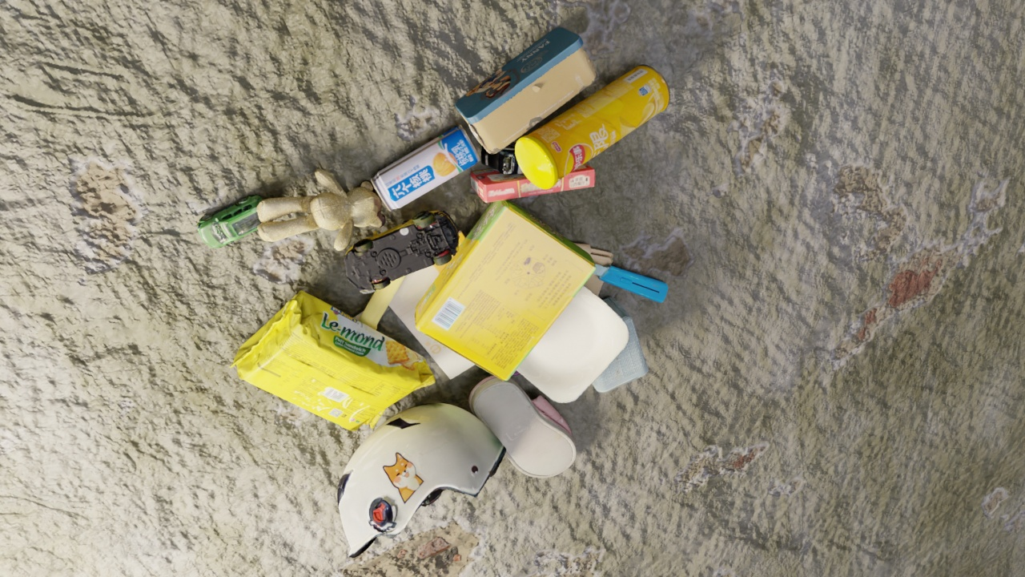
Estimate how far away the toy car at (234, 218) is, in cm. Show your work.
Opposite edges: (197, 228), (262, 199)
Real span across the view ≈ 8.8 cm
Span in the image = √((262 − 197)² + (228 − 199)²) = 71 px
Focal length ≈ 730 px
Distance = focal length × real span / span in the image = 730 × 8.8 / 71 = 90.5 cm
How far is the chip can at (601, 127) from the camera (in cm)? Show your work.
Opposite edges: (522, 173), (662, 76)
Real span across the view ≈ 21.6 cm
Span in the image = √((662 − 522)² + (173 − 76)²) = 170 px
Distance = focal length × real span / span in the image = 730 × 21.6 / 170 = 92.8 cm
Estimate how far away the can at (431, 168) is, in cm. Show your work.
Opposite edges: (378, 195), (471, 142)
Real span across the view ≈ 13.7 cm
Span in the image = √((471 − 378)² + (195 − 142)²) = 107 px
Distance = focal length × real span / span in the image = 730 × 13.7 / 107 = 93.5 cm
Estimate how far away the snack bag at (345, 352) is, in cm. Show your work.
Opposite edges: (233, 362), (434, 382)
Real span across the view ≈ 27.9 cm
Span in the image = √((434 − 233)² + (382 − 362)²) = 202 px
Distance = focal length × real span / span in the image = 730 × 27.9 / 202 = 100.8 cm
